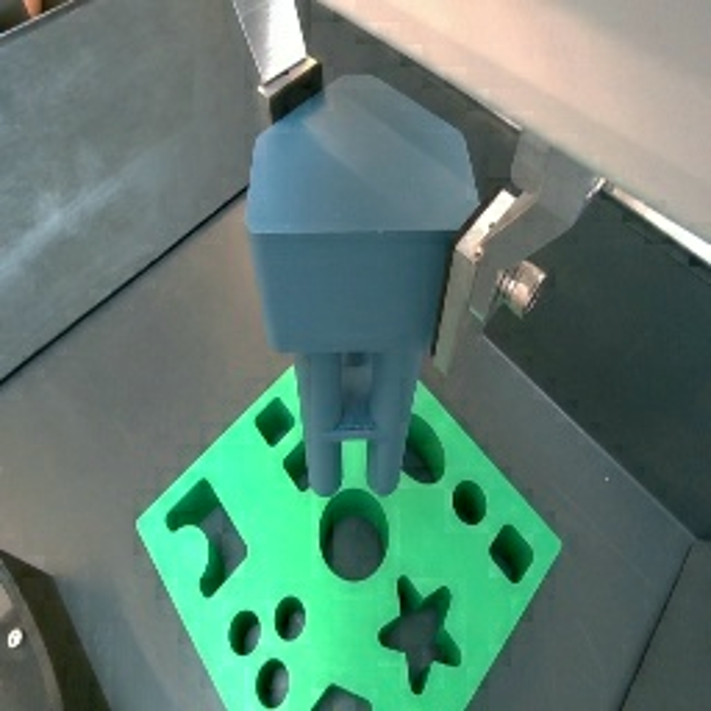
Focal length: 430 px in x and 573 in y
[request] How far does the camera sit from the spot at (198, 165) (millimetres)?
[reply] 514 millimetres
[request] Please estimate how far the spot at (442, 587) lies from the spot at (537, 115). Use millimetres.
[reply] 287 millimetres
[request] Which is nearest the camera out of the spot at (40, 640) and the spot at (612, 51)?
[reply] the spot at (612, 51)
